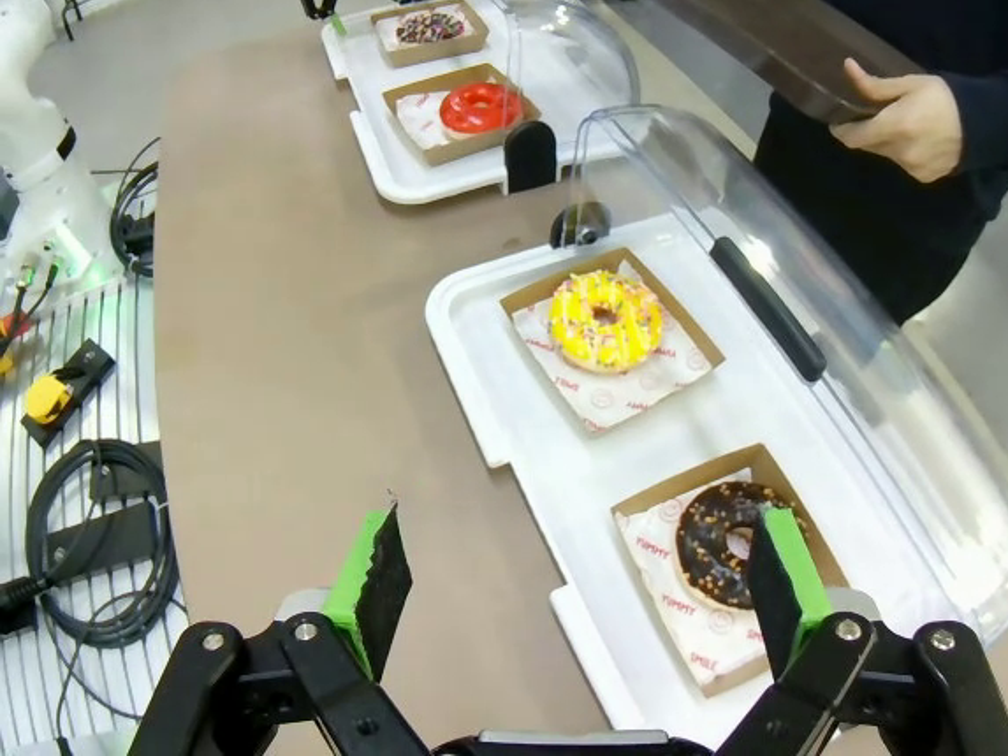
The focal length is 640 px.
Query: which of the cardboard box at [752, 457] and the yellow donut at [604, 317] does the camera see from farther away
Result: yellow donut
Query: the yellow donut at [604, 317], width
I need it in meters. Just the number.
Result: 0.090
Query: Which of the red donut at [479, 106] and the chocolate donut at [729, 508] is the camera farther from?
Result: red donut
